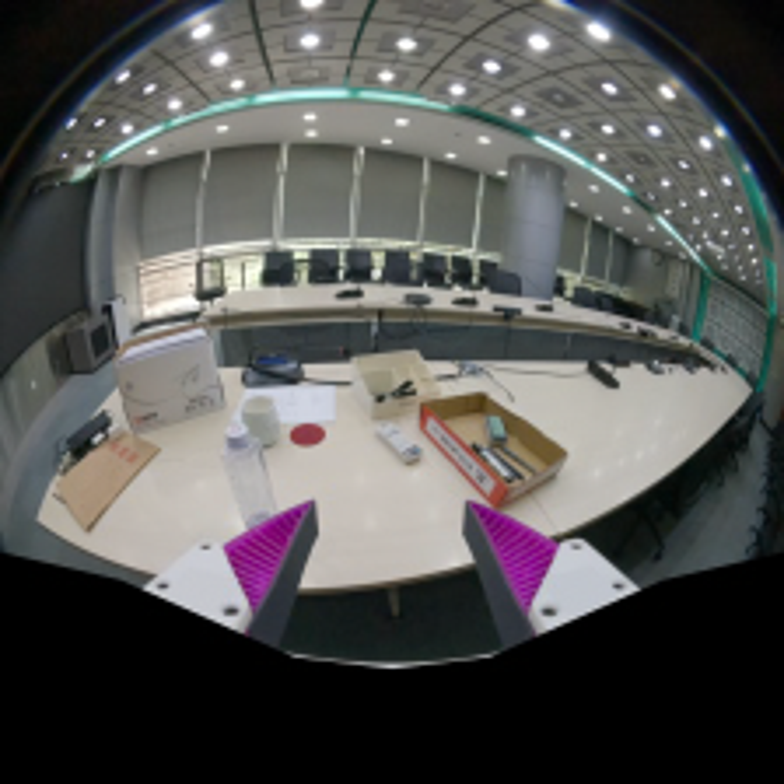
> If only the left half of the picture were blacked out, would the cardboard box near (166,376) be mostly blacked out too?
yes
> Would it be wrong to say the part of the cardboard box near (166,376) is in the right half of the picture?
yes
